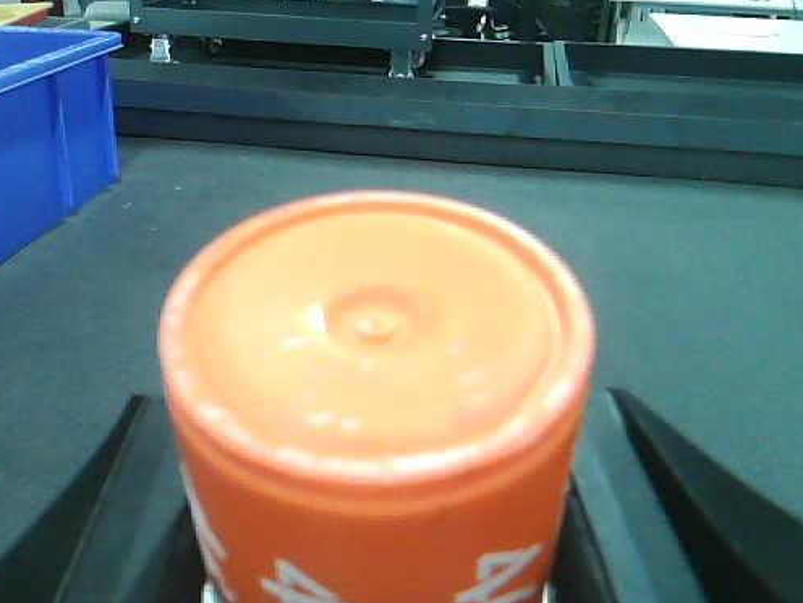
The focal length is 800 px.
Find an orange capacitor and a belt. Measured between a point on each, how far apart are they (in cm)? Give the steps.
Orange capacitor: at (376, 384), depth ≈ 8.2 cm
Belt: at (756, 287), depth ≈ 73.1 cm
Gap in the image plane ≈ 35.3 cm
Depth gap = 73.1 − 8.2 = 64.9 cm
Straight-line distance = √(gap in the image plane² + depth gap²) = √(35.3² + 64.9²) = 73.9 cm
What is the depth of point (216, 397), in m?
0.081
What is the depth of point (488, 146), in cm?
102.4
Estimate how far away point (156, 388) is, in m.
0.574
